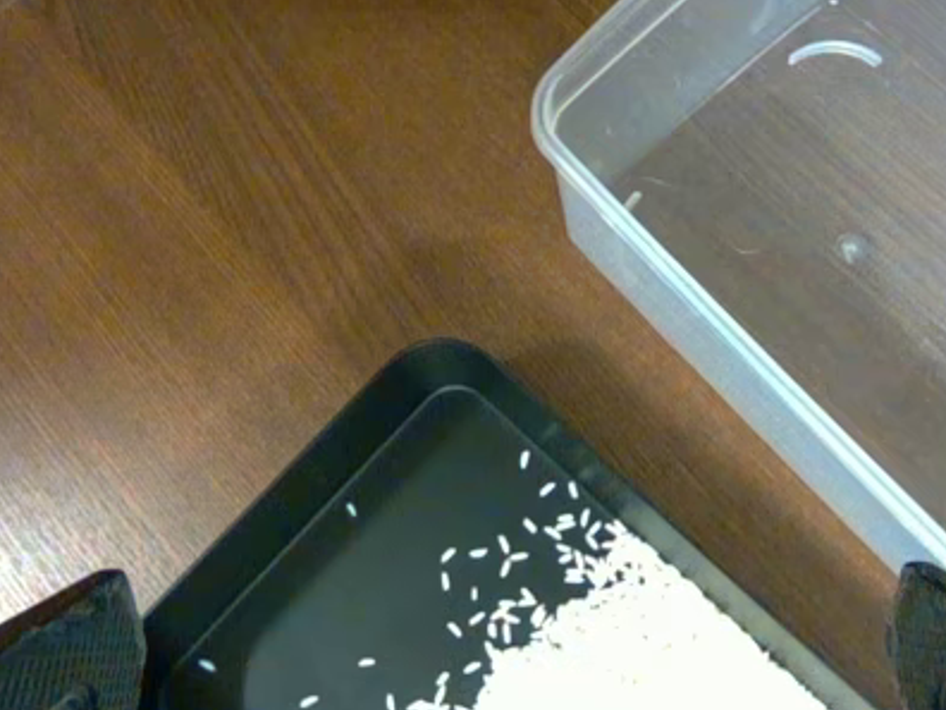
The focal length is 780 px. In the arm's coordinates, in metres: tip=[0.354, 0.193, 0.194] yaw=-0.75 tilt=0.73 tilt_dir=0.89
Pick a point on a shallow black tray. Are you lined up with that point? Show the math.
Shallow black tray: pixel (314, 594)
Spot straight below the gripper: (548, 569)
Offset right in the image ≈ -0.087 m
Offset up in the image ≈ -0.010 m
Image right, in the arm's axes = (cos(yaw), sin(yaw)) = (cos(-0.75), sin(-0.75)) = (0.732, -0.682)
Image up, in the arm's axes = (-sin(yaw), cos(yaw)) = (0.682, 0.732)
Move = offset right · image right + offset up · image up = -0.087 · (0.732, -0.682) + (-0.010) · (0.682, 0.732) = (-0.071, 0.052) m
New position = tip + move = (0.354, 0.193) + (-0.071, 0.052) = (0.283, 0.245) m
Distance to move = √((-0.071)² + 0.052²) = 0.088 m
Lined up (within 0.02 m)? 0.088 ≥ 0.02, so no
